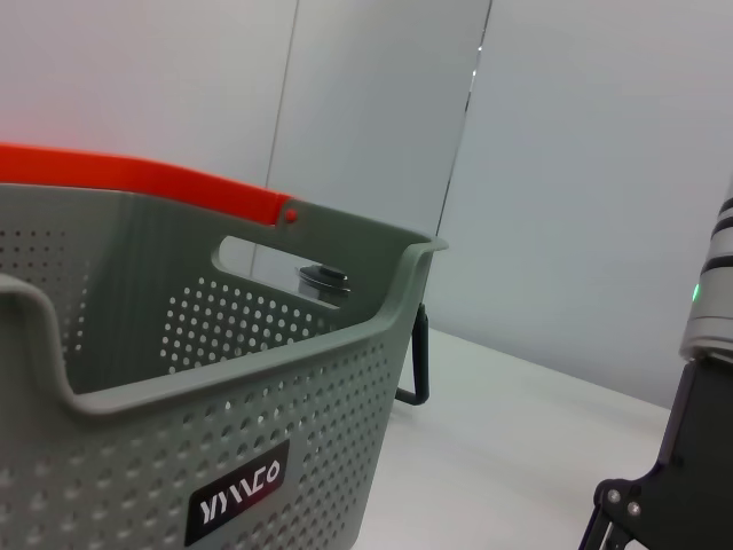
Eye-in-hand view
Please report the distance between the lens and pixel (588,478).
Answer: 60.4 cm
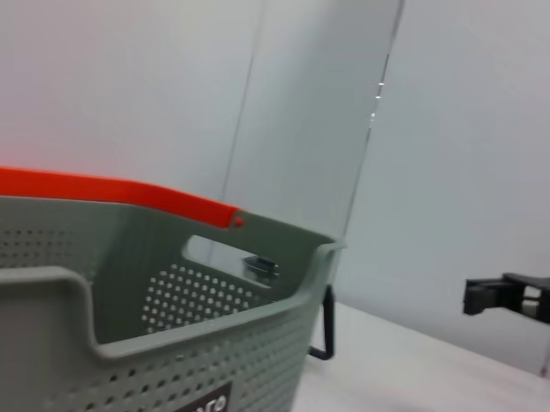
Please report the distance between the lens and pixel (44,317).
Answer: 19.1 cm
